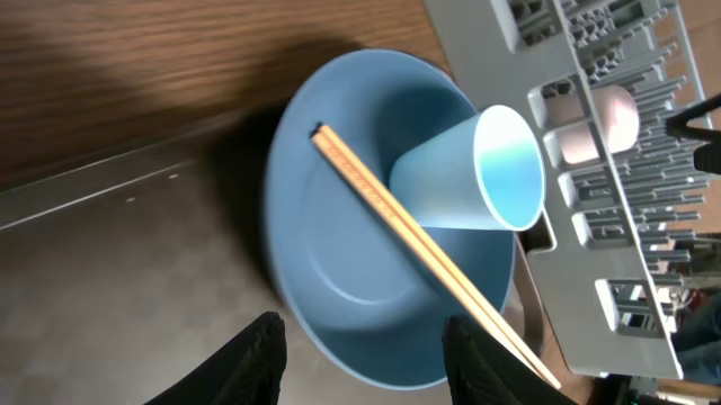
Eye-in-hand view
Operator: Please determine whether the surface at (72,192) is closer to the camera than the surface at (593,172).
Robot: Yes
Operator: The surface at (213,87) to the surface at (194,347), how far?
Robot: About 139 millimetres
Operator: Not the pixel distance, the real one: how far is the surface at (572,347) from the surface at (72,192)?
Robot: About 451 millimetres
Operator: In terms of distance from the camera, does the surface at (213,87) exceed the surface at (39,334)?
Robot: Yes
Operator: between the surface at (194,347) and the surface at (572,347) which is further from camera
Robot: The surface at (572,347)
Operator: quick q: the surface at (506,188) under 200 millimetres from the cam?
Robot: No
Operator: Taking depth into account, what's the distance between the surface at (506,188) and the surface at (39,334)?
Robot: About 260 millimetres
